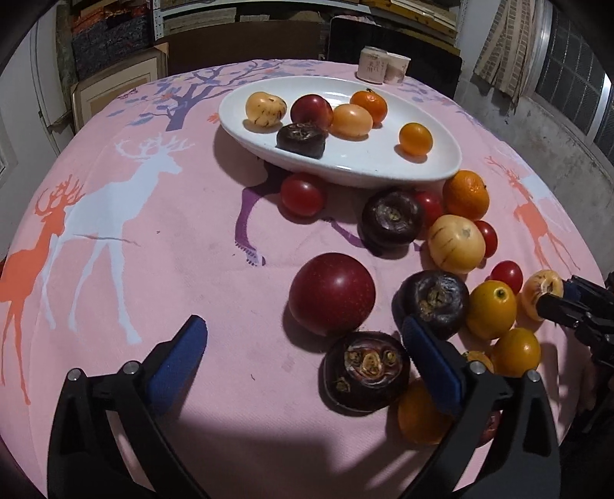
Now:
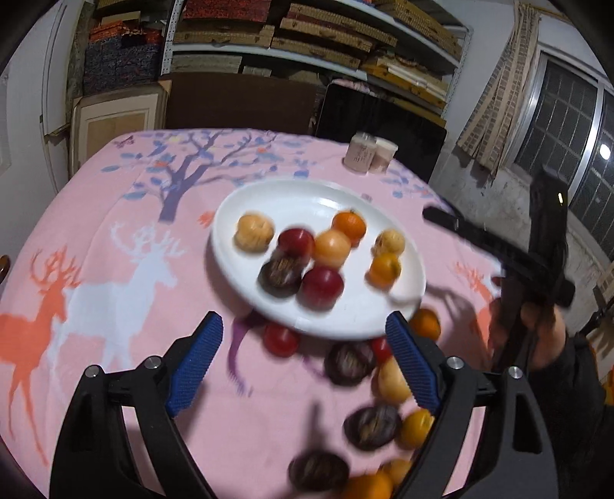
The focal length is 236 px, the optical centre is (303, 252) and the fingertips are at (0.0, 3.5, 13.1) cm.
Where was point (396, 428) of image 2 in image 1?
[463, 301]
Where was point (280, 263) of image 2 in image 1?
[297, 125]
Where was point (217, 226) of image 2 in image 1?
[225, 110]
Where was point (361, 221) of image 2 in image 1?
[381, 99]
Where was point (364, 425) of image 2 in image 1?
[422, 301]
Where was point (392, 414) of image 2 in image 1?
[456, 283]
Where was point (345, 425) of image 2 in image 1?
[395, 302]
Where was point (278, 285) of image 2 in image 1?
[299, 140]
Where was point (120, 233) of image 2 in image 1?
[126, 146]
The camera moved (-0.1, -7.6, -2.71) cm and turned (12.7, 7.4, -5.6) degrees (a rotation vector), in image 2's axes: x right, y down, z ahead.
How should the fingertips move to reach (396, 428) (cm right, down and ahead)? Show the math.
In image 1: (463, 301)
Lens distortion: too large to triangulate
Depth ~ 13.5 cm
Right of the camera ~ 7.3 cm
Down from the camera ~ 13.7 cm
Offset = (right, down, depth) - fingertips = (7.3, 13.7, 13.5) - (0.0, 3.5, 13.1) = (7.3, 10.2, 0.4) cm
If I closed now, would that point be between the fingertips? no
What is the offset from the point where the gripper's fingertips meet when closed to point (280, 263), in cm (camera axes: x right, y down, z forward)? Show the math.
In image 1: (297, 125)
Lens distortion: too large to triangulate
Depth ~ 22.0 cm
Right of the camera = (x - centre x) * depth / focal length = (280 - 303) * 22.0 / 236 = -2.1 cm
Down from the camera = (y - centre y) * depth / focal length = (263 - 252) * 22.0 / 236 = 1.0 cm
Offset = (right, down, depth) - fingertips = (-2.1, 1.0, 22.0) - (0.0, 3.5, 13.1) = (-2.1, -2.5, 8.9) cm
If I closed now, would that point be between the fingertips? no
